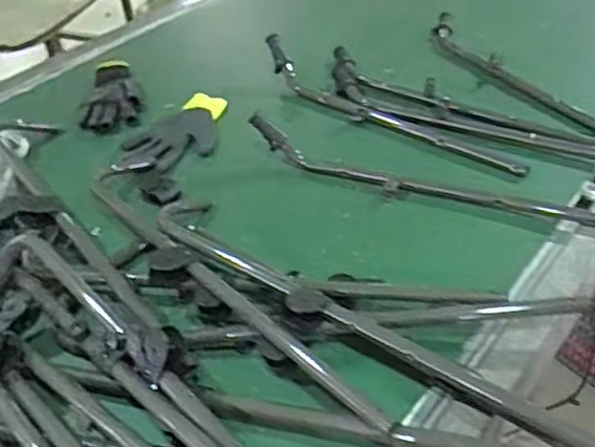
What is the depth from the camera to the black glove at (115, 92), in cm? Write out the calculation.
Edge pixels: (109, 60), (109, 133)
Physical span parallel to the image plane ≈ 13.4 cm
Span in pixels = 133 − 60 = 73 px
Focal length ≈ 640 px
Depth = focal length × physical span ÷ span in pixels = 640 × 13.4 ÷ 73 = 117.5 cm
